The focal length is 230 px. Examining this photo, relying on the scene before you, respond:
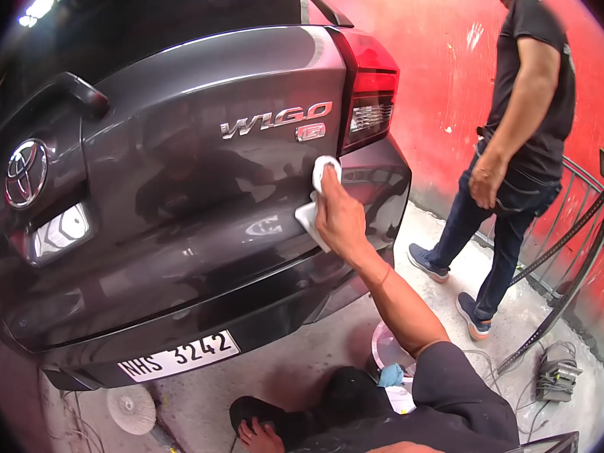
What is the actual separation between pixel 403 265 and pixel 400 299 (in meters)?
1.041

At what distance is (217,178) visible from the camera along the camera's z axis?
61.9 centimetres

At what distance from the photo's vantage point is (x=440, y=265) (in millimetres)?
1049

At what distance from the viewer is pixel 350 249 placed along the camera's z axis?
14.02 inches

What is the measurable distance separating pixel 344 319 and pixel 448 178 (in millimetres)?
1575

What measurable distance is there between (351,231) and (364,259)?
0.049 metres

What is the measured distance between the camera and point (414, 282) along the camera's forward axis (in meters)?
1.125

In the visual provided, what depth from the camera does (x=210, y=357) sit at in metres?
0.548

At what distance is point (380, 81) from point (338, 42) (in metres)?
0.140

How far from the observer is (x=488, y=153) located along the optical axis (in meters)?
0.424

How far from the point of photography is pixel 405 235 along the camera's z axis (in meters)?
1.352

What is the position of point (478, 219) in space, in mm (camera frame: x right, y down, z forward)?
(730, -35, 756)

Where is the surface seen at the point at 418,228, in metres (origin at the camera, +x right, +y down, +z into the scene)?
(0.799, 0.012, 1.456)

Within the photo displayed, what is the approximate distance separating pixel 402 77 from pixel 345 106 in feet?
6.493

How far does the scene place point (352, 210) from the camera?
0.360 meters

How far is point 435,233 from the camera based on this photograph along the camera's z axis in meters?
1.502

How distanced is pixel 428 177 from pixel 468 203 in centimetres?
130.6

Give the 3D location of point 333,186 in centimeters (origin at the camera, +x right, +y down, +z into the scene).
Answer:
(5.2, -6.6, 38.1)
